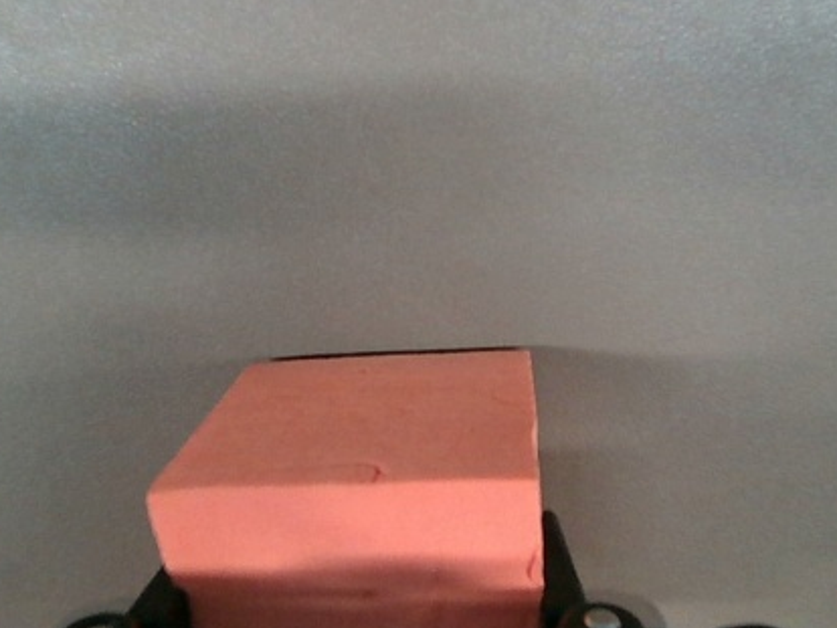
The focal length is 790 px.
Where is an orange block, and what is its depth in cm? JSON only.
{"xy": [344, 515], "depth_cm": 12.0}
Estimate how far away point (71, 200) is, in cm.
17.4
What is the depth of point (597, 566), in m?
0.18
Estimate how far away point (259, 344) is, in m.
0.18
